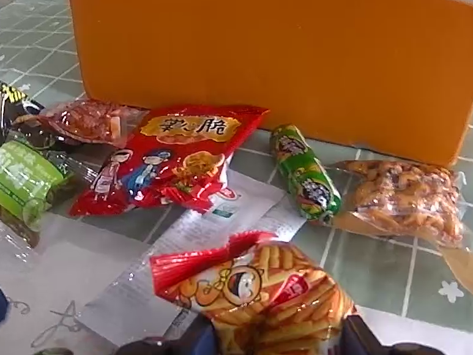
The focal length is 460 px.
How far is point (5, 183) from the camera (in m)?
0.214
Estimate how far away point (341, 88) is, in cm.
27.7
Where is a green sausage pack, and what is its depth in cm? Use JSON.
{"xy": [303, 173], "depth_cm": 25.0}
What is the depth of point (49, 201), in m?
0.234
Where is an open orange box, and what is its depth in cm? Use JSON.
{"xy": [282, 47], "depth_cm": 26.8}
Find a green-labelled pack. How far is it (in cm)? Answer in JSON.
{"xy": [13, 183], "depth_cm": 21.5}
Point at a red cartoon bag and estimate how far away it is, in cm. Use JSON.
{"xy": [166, 164], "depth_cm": 24.2}
